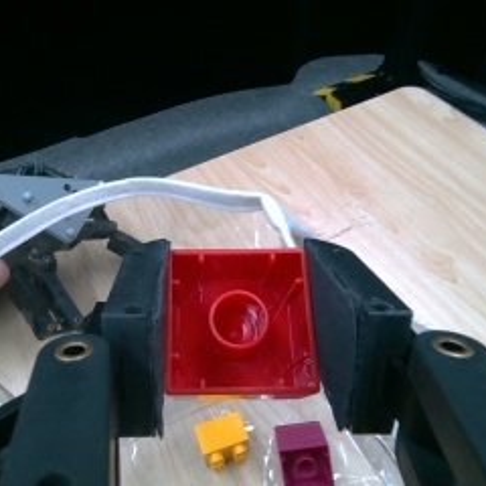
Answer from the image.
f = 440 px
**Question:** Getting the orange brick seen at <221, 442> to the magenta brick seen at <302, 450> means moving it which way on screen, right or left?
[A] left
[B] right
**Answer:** B

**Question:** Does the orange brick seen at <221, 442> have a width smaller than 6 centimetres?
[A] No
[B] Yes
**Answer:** B

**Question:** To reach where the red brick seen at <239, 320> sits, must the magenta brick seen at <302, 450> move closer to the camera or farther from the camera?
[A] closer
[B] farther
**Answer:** A

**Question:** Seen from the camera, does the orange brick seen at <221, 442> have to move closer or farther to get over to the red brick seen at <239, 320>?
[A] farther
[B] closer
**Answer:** B

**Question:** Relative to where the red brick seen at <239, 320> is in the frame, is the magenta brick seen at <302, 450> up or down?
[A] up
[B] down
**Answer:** B

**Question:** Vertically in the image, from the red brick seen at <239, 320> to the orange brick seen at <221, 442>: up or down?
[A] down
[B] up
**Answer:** A

